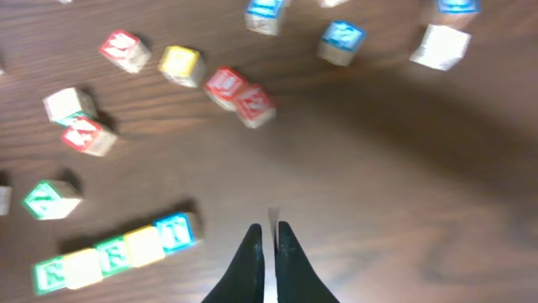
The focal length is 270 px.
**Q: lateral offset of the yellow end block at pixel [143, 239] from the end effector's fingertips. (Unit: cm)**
11.6 centimeters left.

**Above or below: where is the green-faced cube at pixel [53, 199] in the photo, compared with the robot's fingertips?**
Above.

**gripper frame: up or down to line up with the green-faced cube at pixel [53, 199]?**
Down.

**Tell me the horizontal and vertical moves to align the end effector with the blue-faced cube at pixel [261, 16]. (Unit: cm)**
0.8 centimeters left, 8.1 centimeters up.

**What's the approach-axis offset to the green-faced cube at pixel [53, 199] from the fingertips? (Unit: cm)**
15.0 centimeters.

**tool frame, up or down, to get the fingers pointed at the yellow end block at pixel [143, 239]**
Down.

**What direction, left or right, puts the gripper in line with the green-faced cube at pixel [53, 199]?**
Left.

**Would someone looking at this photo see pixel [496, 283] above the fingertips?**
No.

